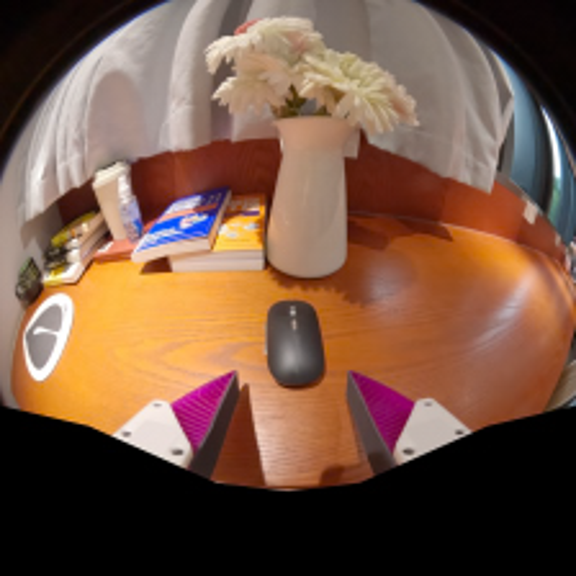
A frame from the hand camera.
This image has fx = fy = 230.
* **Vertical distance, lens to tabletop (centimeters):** 22
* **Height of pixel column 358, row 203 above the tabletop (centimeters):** 3
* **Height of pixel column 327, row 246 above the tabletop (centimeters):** 5
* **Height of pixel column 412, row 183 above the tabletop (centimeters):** 10
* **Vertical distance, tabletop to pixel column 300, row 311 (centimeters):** 3
